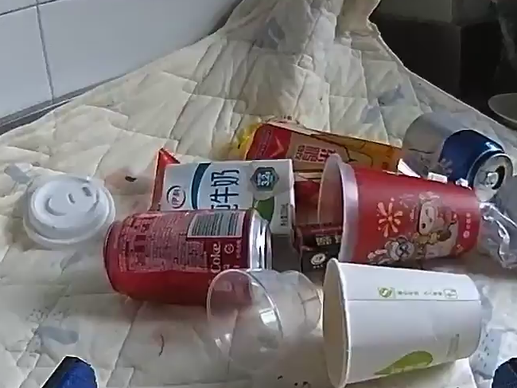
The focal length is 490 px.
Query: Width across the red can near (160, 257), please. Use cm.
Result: About 6.6 cm
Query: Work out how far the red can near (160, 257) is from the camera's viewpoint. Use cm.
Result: About 32.0 cm
